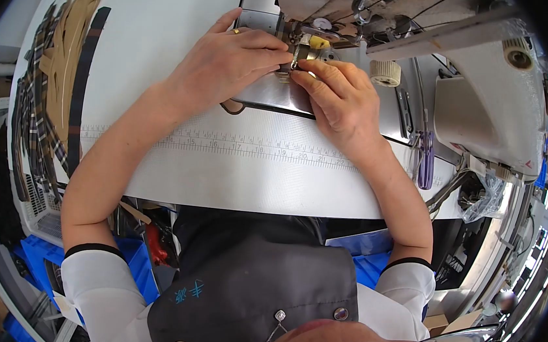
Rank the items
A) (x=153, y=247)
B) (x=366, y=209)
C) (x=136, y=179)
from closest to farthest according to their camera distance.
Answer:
(x=136, y=179) < (x=366, y=209) < (x=153, y=247)

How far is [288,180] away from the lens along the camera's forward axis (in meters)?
0.236

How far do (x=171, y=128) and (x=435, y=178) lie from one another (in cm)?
42.7

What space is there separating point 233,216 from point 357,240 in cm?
48.5

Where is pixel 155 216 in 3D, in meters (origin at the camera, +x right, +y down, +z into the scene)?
(-0.557, 0.212, 0.807)

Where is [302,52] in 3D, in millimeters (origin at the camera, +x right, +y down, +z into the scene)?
(34, -135, 197)

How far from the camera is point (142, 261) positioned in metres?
0.451

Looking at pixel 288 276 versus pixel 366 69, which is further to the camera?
pixel 366 69

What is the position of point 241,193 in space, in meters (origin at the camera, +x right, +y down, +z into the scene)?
(-0.037, 0.026, 0.230)

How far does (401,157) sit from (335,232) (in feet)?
3.452

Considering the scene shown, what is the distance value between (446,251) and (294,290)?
7.335 feet

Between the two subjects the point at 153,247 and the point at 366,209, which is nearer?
the point at 366,209

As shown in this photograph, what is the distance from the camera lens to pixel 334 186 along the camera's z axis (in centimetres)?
24.9

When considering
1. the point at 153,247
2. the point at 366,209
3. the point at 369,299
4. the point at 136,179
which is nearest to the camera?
the point at 369,299

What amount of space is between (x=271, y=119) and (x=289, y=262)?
15.4 cm

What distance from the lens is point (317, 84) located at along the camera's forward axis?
0.571 ft

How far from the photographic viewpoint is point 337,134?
19.1cm

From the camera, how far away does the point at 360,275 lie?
550mm

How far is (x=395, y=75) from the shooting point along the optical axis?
0.293 ft

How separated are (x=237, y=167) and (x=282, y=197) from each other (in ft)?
0.215

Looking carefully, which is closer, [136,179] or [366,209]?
[136,179]

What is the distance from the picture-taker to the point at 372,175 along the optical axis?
218 millimetres

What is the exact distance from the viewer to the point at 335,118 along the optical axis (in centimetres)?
17.0
